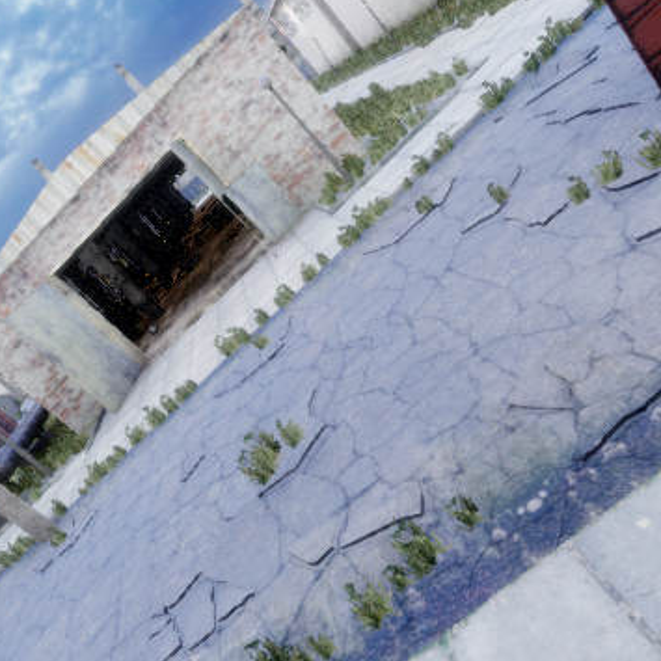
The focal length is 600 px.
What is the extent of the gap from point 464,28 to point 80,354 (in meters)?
16.1

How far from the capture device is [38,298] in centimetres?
1595

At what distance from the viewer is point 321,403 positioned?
772 centimetres

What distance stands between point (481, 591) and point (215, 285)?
54.4ft

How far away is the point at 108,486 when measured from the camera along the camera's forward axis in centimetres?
1173

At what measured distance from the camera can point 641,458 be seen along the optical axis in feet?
13.0

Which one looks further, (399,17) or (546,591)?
(399,17)

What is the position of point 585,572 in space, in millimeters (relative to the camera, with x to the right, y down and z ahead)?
(1469, 1427, 3622)

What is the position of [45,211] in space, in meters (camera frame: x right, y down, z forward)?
(-8.12, -3.37, 16.24)

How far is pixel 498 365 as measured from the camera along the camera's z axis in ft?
18.8

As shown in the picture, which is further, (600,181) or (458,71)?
(458,71)

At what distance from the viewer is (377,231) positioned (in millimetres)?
11425

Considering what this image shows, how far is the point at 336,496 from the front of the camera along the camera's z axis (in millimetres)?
5922

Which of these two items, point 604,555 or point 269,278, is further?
point 269,278

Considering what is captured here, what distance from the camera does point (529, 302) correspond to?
20.2 feet

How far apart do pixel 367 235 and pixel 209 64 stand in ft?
26.9

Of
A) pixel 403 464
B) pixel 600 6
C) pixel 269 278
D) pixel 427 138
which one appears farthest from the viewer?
pixel 269 278

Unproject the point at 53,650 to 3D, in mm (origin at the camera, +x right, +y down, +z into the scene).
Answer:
(-3943, 4553, 7804)

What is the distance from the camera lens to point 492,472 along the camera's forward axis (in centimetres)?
474

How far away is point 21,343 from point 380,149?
39.2 ft

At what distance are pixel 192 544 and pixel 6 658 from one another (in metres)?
4.65

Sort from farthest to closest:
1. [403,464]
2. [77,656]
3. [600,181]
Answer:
[77,656]
[600,181]
[403,464]

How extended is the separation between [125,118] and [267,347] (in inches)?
356
